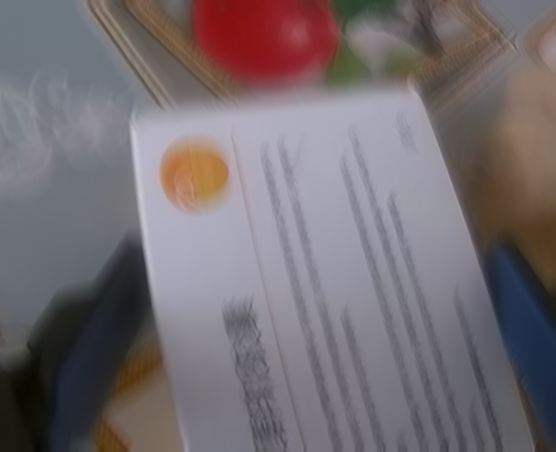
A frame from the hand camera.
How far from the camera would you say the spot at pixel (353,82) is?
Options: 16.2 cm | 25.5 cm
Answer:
16.2 cm
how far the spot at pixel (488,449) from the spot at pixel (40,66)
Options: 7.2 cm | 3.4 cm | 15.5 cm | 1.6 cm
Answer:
15.5 cm
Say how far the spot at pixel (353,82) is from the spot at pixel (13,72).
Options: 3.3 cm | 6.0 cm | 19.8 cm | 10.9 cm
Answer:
10.9 cm
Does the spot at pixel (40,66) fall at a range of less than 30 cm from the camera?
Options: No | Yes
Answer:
Yes
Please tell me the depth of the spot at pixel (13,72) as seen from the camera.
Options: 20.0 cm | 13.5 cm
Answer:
13.5 cm
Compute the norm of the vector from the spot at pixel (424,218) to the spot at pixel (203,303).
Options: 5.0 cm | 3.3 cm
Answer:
5.0 cm
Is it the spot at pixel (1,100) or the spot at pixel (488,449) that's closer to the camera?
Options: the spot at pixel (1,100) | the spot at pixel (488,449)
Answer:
the spot at pixel (488,449)
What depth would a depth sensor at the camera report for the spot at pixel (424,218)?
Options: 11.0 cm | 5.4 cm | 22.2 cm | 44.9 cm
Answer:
11.0 cm
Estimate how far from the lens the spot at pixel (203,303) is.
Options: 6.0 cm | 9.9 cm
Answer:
9.9 cm
